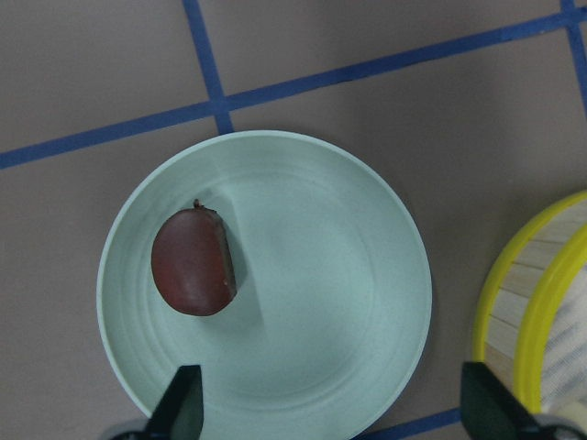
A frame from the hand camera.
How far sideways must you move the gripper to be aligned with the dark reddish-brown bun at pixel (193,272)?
0.069 m left.
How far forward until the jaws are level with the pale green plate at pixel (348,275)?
The pale green plate at pixel (348,275): 0.117 m.
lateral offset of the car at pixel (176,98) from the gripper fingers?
No car in view, so I can't say.
